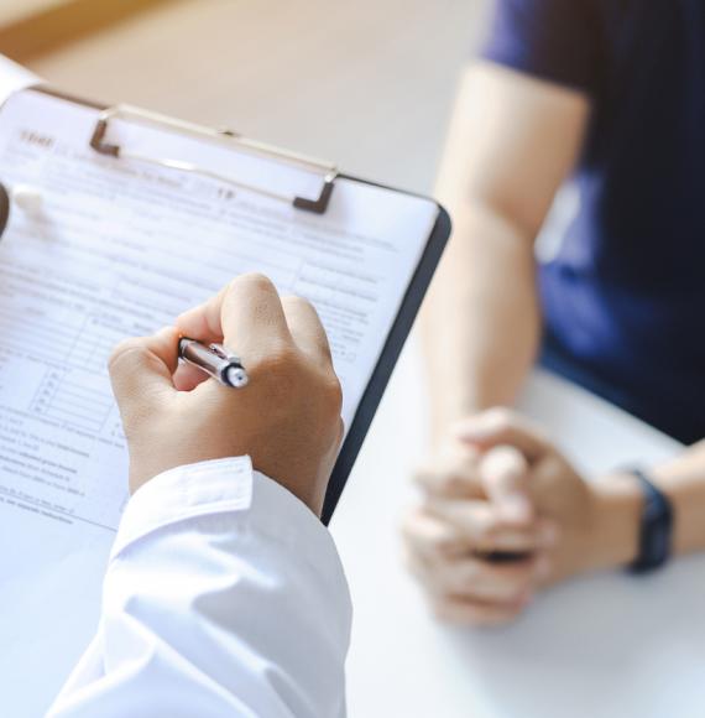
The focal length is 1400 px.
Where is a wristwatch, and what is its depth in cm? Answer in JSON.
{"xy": [653, 526], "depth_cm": 83.8}
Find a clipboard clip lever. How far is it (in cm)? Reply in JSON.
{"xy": [224, 140], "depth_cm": 67.8}
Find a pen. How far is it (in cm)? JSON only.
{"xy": [214, 362], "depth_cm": 56.4}
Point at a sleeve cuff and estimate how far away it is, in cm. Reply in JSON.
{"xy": [220, 500], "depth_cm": 54.8}
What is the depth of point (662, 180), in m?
0.942
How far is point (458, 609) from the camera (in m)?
0.775
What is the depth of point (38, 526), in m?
0.599
